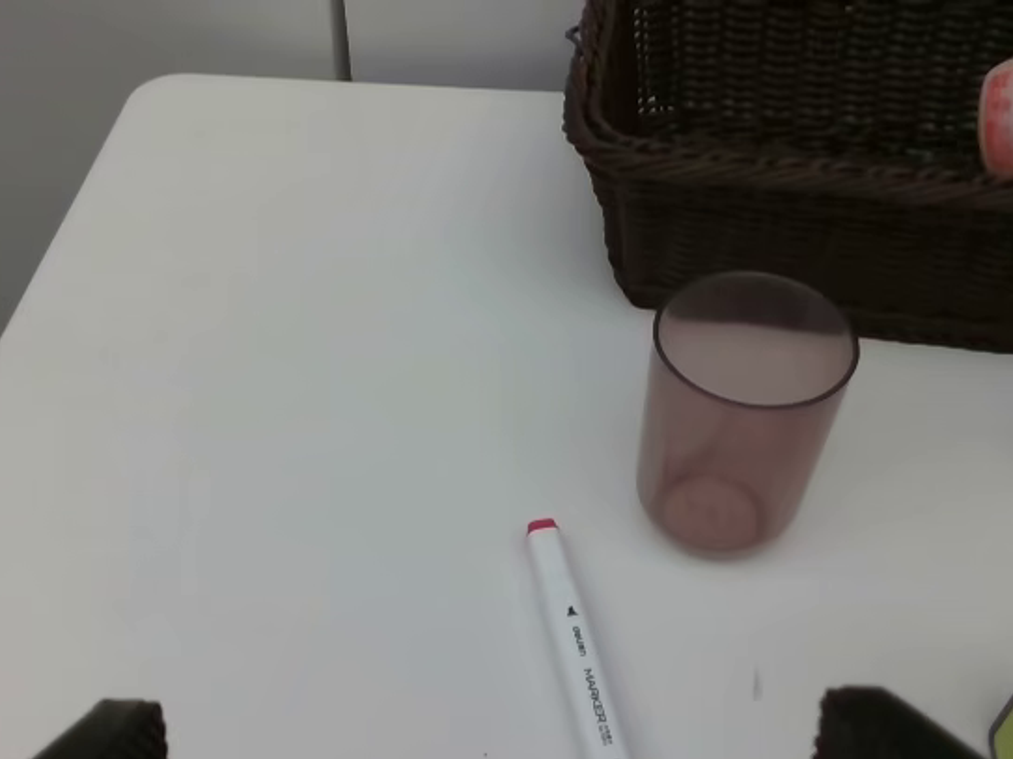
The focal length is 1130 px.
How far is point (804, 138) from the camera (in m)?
0.577
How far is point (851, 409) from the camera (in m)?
0.450
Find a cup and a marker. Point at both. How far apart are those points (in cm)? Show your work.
Cup: pixel (749, 416), depth ≈ 34.3 cm
Marker: pixel (597, 700), depth ≈ 35.8 cm
Difference across the image ≈ 9.9 cm
Depth difference = 35.8 − 34.3 = 1.5 cm
Total distance = √(difference across the image² + depth difference²) = √(9.9² + 1.5²) = 10.0 cm
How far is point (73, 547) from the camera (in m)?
0.417
